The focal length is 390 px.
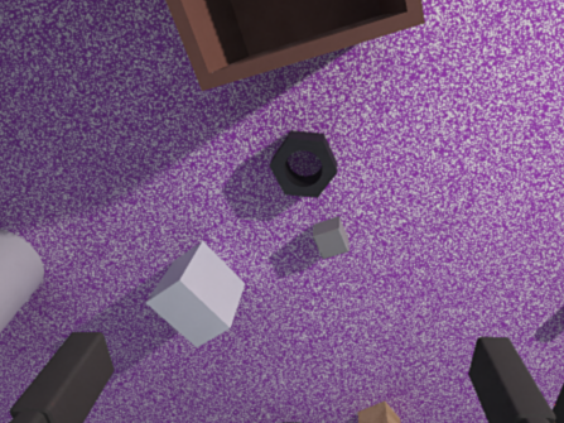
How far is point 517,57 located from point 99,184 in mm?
293

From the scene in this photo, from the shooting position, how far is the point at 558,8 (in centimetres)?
21.1

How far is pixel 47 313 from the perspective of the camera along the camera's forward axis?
1.178 feet

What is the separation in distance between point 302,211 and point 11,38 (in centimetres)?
21.2

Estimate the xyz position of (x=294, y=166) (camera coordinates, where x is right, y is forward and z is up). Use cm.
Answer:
(1.0, 27.2, 3.2)

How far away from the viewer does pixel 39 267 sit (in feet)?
1.09

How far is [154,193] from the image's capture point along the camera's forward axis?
0.29m

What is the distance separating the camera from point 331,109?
0.828 feet

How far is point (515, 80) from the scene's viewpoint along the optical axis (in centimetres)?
23.0

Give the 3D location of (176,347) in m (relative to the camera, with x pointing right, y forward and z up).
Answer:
(-0.094, 0.362, -0.123)

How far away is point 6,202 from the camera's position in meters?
0.31

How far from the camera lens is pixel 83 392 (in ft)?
0.32
